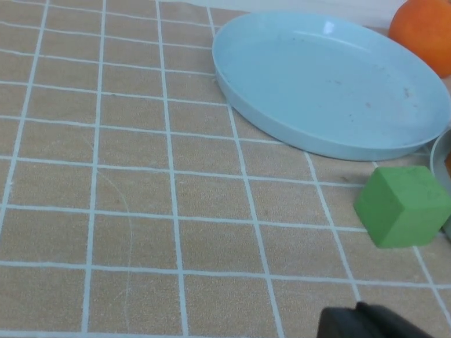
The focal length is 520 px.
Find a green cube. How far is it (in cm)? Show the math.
Location: (405, 204)
Edges: (373, 172), (430, 241)
Span in pixels = √((430 - 373)² + (241 - 172)²) = 89 px
Physical span ≈ 5.3 cm
Depth = focal length × physical span / span in pixels = 520 × 5.3 / 89 = 31.0 cm
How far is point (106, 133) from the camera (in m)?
0.345
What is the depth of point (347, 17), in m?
0.526
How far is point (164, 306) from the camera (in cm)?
25.9
